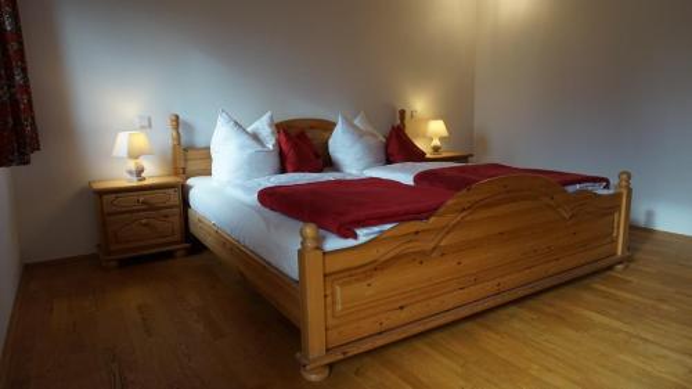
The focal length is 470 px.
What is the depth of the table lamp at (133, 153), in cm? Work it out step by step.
Opposite edges: (135, 130), (135, 181)
Actual span ≈ 37.7 cm
Span in the image = 181 - 130 = 51 px
Depth = focal length × actual span / span in the image = 470 × 37.7 / 51 = 347.4 cm
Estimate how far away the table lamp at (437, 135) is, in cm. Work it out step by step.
Opposite edges: (433, 119), (440, 153)
Actual span ≈ 37.1 cm
Span in the image = √((440 - 433)² + (153 - 119)²) = 35 px
Depth = focal length × actual span / span in the image = 470 × 37.1 / 35 = 498.2 cm
